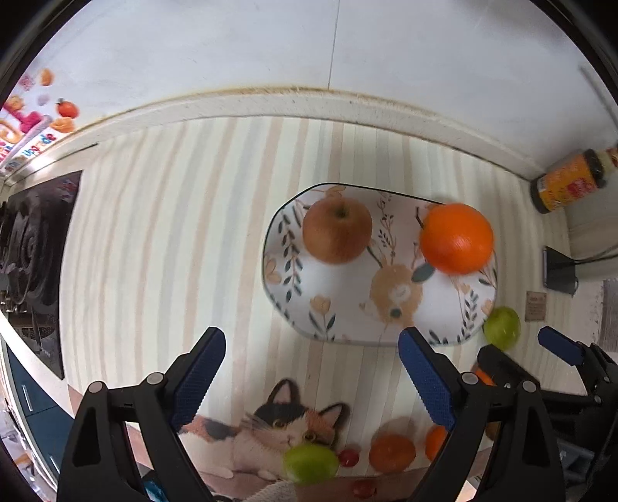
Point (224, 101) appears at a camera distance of 0.244 metres.
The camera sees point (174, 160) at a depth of 0.267 metres.
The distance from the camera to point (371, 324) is 0.233 metres.
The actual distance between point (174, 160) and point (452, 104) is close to 0.379 metres.
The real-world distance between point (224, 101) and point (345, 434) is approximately 0.448 metres.
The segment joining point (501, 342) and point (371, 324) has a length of 0.178 metres.
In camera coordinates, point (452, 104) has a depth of 0.210 metres.
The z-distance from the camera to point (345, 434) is 0.228 metres.
